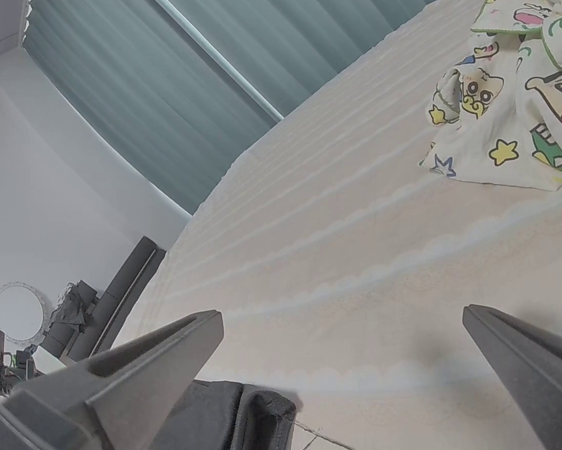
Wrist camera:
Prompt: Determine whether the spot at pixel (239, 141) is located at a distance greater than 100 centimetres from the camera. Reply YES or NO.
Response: YES

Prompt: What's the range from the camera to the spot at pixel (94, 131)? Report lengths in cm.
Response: 226 centimetres

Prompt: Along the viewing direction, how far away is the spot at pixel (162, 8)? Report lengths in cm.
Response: 126 centimetres

